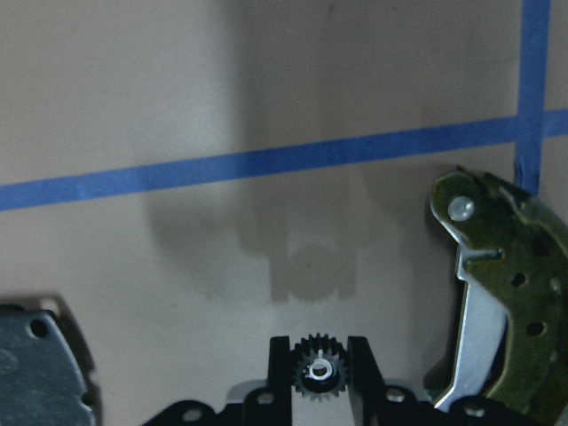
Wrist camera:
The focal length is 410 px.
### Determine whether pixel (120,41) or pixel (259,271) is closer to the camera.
Pixel (120,41) is in front.

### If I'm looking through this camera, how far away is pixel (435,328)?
Somewhere near 18.5 centimeters.

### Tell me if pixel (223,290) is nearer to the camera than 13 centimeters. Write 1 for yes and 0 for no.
0

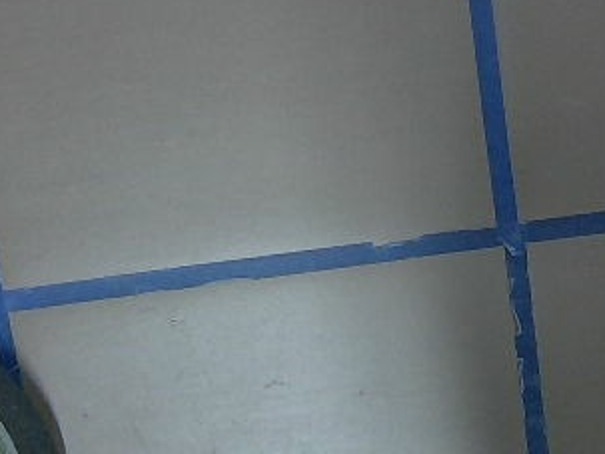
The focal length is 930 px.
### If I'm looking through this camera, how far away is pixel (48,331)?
Somewhere near 44.5 centimeters.

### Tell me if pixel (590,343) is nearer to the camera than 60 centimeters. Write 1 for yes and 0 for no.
1

